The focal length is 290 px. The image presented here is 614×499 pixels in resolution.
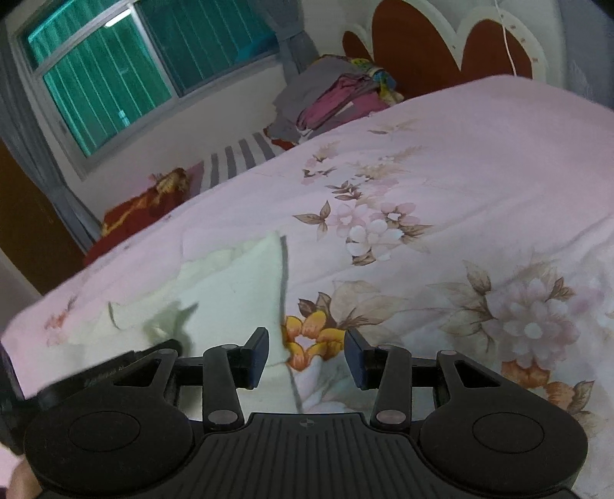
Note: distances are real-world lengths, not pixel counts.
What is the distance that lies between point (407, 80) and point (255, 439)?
4.647 ft

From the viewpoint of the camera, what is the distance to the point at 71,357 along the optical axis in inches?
12.09

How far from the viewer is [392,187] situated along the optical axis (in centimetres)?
32.7

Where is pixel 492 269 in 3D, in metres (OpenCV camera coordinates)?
(0.152, 0.003, 0.199)

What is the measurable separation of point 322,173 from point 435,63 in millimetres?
921

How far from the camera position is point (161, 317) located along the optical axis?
0.974ft

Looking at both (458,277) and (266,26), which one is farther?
(266,26)

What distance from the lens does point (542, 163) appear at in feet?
0.831

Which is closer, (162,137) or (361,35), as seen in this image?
(361,35)

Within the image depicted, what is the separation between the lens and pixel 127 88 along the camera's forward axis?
1269mm

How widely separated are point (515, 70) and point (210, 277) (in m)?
0.940

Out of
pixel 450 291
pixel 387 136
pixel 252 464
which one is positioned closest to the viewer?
pixel 252 464

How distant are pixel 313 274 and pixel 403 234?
3.87 inches

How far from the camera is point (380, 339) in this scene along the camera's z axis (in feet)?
0.676

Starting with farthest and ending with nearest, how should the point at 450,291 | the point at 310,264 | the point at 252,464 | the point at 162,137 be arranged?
the point at 162,137 > the point at 310,264 > the point at 450,291 > the point at 252,464

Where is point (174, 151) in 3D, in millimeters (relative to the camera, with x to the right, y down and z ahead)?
(-859, -740, 1584)

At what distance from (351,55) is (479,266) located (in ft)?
5.644

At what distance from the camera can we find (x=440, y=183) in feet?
0.975

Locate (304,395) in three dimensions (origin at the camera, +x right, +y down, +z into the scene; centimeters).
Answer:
(-0.2, 9.2, 18.8)

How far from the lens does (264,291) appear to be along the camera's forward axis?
27.1cm

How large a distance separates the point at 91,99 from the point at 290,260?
6.475ft

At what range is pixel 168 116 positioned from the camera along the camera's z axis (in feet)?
4.769

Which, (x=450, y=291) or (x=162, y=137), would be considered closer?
(x=450, y=291)
